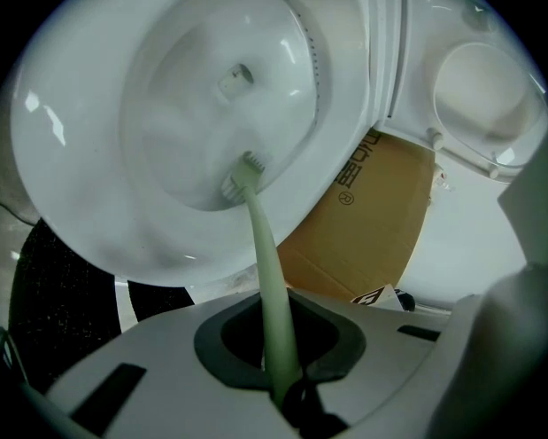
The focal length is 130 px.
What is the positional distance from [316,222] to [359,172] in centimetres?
17.6

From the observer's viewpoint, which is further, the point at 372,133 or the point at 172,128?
the point at 372,133

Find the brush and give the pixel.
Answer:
[261, 260]

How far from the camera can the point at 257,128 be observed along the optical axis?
0.961 feet

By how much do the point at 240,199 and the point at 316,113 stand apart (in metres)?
0.300

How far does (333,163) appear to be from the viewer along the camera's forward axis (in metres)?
0.244

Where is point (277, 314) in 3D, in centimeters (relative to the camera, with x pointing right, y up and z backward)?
(0.2, -6.6, -8.1)

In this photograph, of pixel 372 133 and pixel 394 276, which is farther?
pixel 372 133

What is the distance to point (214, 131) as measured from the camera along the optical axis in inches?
9.80

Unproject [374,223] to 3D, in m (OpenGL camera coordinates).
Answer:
(0.221, -0.007, -0.253)

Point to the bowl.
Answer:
[74,198]

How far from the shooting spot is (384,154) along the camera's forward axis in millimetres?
290

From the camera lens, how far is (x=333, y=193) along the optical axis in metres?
0.301

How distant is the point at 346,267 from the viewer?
0.251 metres

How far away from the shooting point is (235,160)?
26.8cm

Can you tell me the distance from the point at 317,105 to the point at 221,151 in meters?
0.264

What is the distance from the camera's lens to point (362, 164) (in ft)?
0.985

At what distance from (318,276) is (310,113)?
15.57 inches

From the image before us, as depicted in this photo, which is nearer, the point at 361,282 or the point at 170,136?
the point at 170,136
